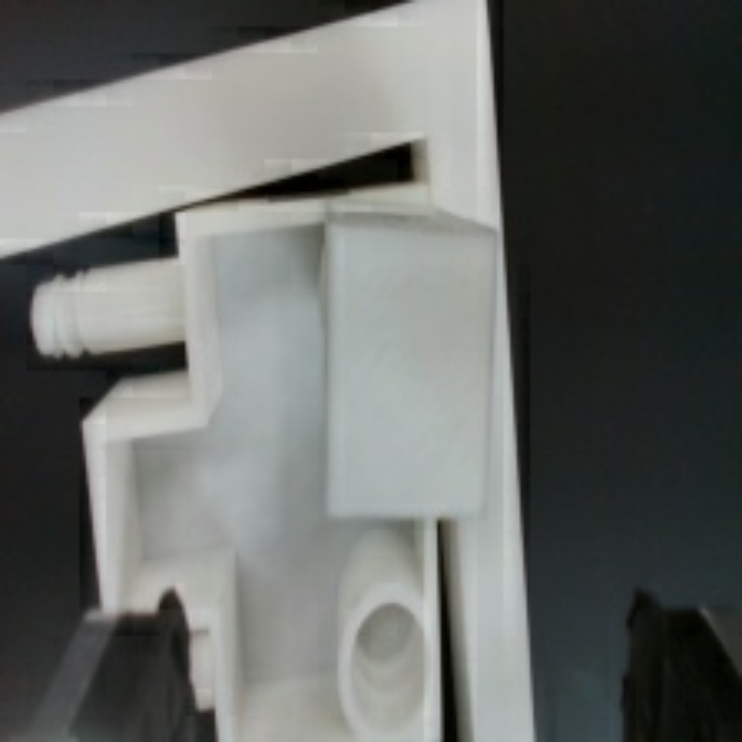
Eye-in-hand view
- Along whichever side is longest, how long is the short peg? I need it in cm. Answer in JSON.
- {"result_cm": 4.6}
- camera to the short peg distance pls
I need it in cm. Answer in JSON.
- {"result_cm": 16.0}
